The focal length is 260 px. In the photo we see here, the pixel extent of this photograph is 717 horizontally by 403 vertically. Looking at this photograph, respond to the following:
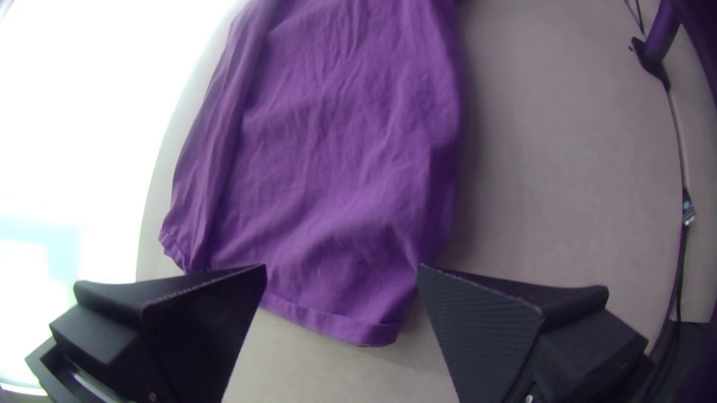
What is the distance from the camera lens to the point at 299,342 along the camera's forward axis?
0.203m

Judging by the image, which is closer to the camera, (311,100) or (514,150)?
(514,150)

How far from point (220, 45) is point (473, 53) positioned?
1.444 ft

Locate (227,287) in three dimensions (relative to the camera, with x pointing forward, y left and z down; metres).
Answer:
(0.074, 0.036, 0.026)

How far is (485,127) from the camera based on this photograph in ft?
0.527

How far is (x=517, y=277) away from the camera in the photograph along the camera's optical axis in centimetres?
13.6

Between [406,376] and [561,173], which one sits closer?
[561,173]

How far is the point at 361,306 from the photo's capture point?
6.72 inches

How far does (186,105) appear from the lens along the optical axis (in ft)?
1.287

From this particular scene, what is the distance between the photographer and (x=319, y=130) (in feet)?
0.704

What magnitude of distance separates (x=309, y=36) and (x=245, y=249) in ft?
0.794

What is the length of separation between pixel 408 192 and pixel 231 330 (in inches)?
4.86

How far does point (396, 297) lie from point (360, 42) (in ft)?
0.727

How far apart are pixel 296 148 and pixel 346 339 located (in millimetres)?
166

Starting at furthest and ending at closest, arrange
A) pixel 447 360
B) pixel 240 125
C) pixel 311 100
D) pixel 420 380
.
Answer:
1. pixel 240 125
2. pixel 311 100
3. pixel 420 380
4. pixel 447 360

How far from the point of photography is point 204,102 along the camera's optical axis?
30.4 centimetres

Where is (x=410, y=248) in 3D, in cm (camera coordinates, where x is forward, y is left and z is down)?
(15.1, -4.2, 2.5)

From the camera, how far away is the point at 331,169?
20.6 cm

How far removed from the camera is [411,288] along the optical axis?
6.12 inches

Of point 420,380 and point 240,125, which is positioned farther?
point 240,125

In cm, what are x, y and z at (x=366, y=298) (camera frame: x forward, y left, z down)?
(17.1, -1.8, 6.4)

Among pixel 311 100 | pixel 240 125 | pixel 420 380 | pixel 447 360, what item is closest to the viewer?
pixel 447 360

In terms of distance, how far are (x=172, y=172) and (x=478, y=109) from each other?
438 millimetres
